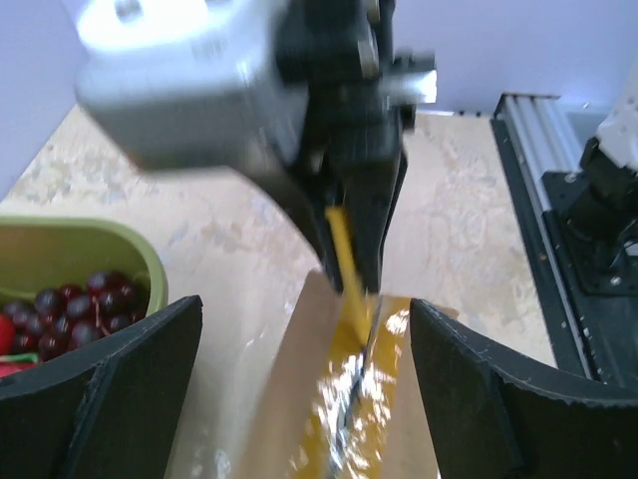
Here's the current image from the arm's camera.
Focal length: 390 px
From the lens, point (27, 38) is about 56.2 cm away.
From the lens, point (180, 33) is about 6.4 cm away.
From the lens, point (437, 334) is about 11.4 cm away.
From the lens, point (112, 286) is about 30.4 cm away.
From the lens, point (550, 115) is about 65.1 cm away.
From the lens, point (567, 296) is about 45.7 cm away.
